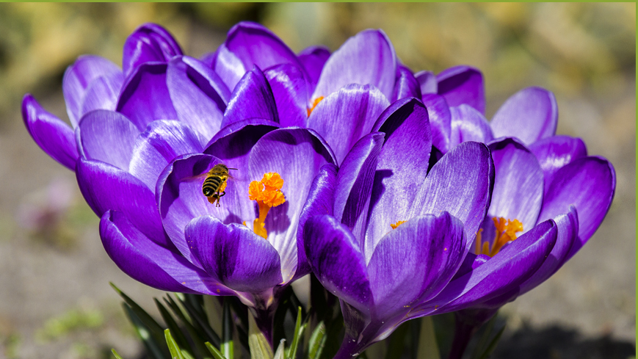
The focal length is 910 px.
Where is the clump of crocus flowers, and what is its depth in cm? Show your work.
Location: (322, 198)
Opposite edges: (36, 141), (582, 242)
Span in the image = √((582 - 36)² + (242 - 141)²) = 555 px
True span ≈ 14.7 cm
Depth = focal length × true span / span in the image = 910 × 14.7 / 555 = 24.1 cm
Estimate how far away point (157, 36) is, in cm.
27.4
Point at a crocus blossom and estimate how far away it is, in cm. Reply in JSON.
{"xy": [398, 233], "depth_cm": 21.7}
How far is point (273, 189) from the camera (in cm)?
23.1
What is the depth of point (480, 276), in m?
0.23
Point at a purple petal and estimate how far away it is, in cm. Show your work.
Location: (398, 167)
Opposite edges: (368, 258), (415, 100)
Span in the image = √((415 - 368)² + (258 - 100)²) = 165 px
True span ≈ 4.4 cm
Depth = focal length × true span / span in the image = 910 × 4.4 / 165 = 24.3 cm
